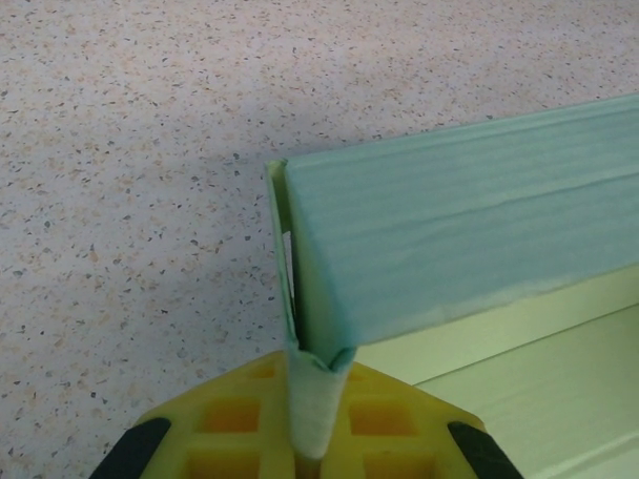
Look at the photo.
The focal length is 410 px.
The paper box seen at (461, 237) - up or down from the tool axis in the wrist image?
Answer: up
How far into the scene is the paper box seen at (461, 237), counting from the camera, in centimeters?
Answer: 5.9 centimeters
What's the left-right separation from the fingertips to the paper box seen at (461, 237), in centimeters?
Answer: 2.2 centimeters right
